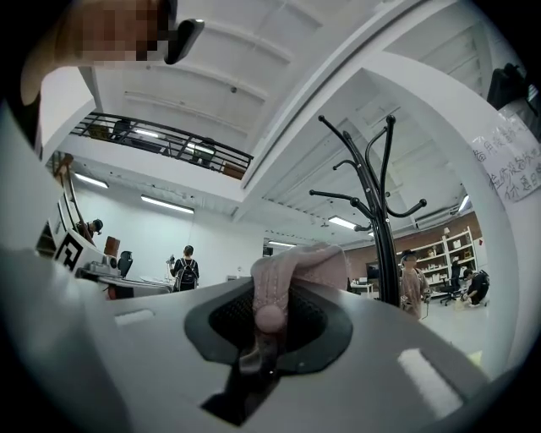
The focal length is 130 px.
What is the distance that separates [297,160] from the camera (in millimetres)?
1295

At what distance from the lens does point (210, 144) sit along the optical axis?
2.465 meters

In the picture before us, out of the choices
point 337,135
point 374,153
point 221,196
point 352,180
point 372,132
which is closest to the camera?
point 337,135

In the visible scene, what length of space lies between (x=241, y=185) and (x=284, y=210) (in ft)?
3.361

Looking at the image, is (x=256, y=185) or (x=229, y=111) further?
(x=229, y=111)

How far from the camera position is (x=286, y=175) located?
1884 mm

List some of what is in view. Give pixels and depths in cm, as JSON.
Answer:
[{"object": "coat stand", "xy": [385, 227], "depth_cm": 25.4}]

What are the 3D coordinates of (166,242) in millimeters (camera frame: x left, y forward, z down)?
(2391, 2389, 620)

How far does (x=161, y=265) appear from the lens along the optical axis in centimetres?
218.2

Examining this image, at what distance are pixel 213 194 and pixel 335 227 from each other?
338.7cm

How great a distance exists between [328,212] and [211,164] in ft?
9.472

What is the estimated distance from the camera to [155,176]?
1.652 metres

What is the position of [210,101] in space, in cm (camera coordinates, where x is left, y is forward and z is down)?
(198.5, 304.3, -362.4)

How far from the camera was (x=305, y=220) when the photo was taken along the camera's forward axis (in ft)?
9.563

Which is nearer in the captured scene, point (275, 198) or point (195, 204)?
point (275, 198)

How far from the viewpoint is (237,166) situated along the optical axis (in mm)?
2658

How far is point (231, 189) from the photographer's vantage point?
7.200 ft

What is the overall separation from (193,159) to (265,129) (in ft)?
6.993
